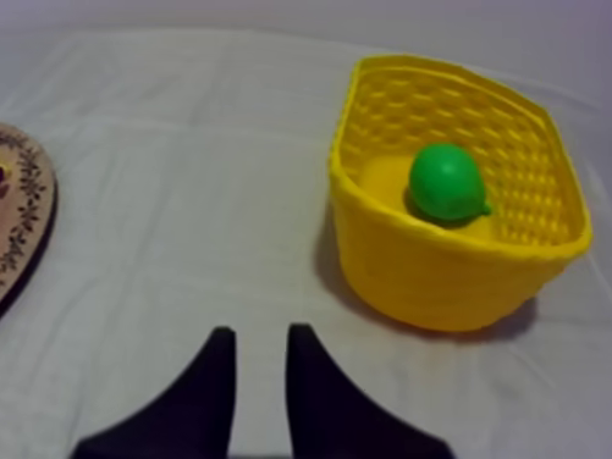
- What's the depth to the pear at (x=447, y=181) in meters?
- 0.376 metres
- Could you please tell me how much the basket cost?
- Sorry, the photo can't tell me that.
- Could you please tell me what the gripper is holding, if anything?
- The gripper isn't holding or touching anything that I can see.
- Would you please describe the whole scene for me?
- A yellow basket with a rounded green object inside sits on a pale, slightly creased surface. Part of a patterned, curved item, perhaps a plate, shows at the left edge. Two dark gripper fingers reach in from the bottom.
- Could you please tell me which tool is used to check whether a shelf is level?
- A spirit level.
